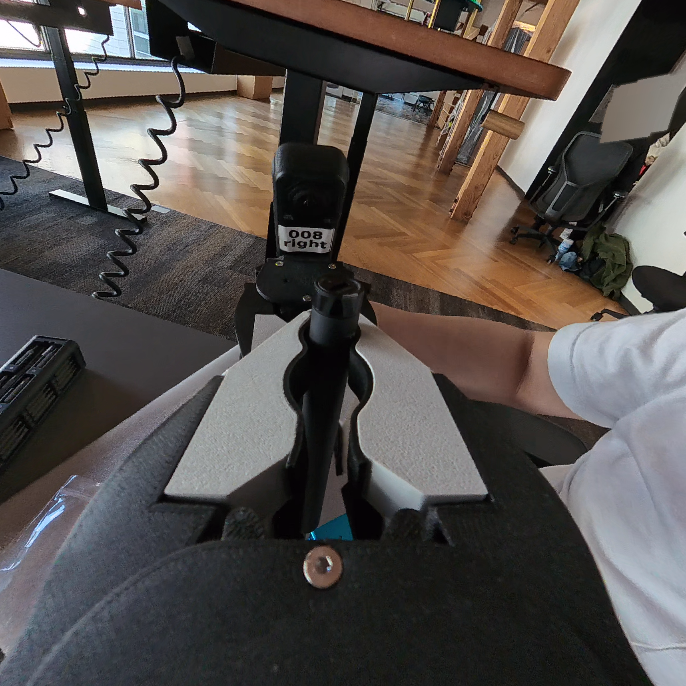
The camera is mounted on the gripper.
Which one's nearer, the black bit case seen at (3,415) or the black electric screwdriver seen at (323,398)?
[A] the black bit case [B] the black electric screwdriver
[B]
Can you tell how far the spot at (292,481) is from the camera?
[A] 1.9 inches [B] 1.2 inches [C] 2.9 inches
[C]
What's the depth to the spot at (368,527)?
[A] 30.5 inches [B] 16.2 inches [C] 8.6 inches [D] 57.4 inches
[C]
